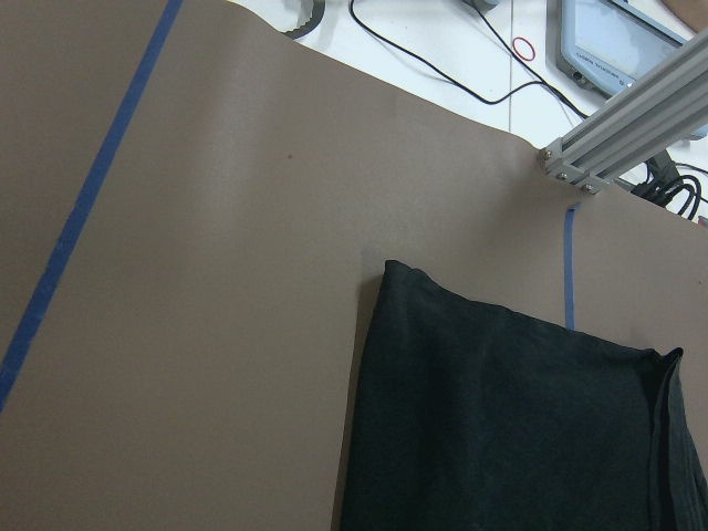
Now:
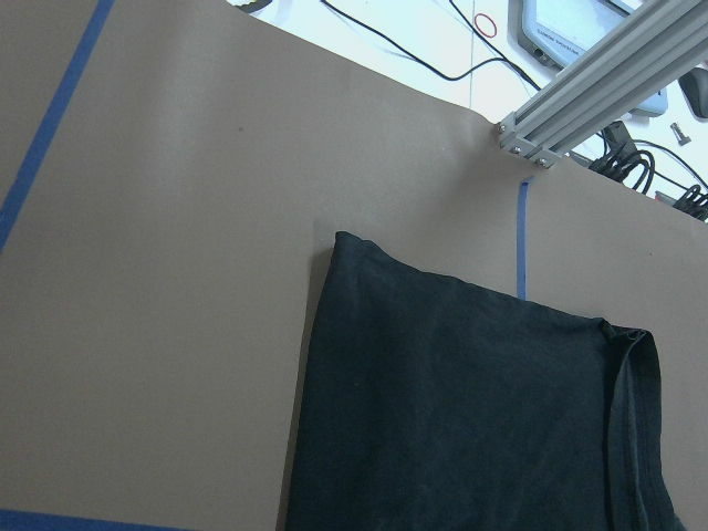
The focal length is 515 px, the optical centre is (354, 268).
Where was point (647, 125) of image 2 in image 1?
[688, 148]
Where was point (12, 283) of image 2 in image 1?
[70, 311]
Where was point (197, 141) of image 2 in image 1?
[248, 168]
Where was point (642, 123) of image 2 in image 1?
[683, 146]
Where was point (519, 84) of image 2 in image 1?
[557, 107]
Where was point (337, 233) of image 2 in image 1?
[387, 262]
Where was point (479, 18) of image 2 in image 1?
[517, 41]
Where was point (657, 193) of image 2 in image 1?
[700, 217]
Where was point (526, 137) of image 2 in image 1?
[573, 164]
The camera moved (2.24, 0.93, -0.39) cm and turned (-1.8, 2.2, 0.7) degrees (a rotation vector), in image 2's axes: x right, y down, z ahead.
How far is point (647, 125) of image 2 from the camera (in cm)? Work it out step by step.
In image 1: (688, 148)
Lens distortion: small
With the camera's turn undone = (688, 148) rotated by (1.8, -2.2, -0.7) degrees = (662, 130)
Disparity in x = 662 − 647 = 15 px
Pixels from centre = 662 − 354 = 308 px
Depth = (focal length × move right − pixels from centre × move ahead) / disparity = (515 × 2.24 − 308 × (-0.39)) / 15 = (1153.6 − (-120.12)) / 15 = 1273.72 / 15 = 84.9 cm
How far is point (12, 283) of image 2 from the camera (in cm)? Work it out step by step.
In image 1: (70, 311)
Lens distortion: small
With the camera's turn undone = (70, 311) rotated by (1.8, -2.2, -0.7) degrees = (45, 299)
Disparity in x = 45 − 12 = 33 px
Pixels from centre = 45 − 354 = -309 px
Depth = (focal length × move right − pixels from centre × move ahead) / disparity = (515 × 2.24 − (-309) × (-0.39)) / 33 = (1153.6 − 120.51) / 33 = 1033.09 / 33 = 31.3 cm
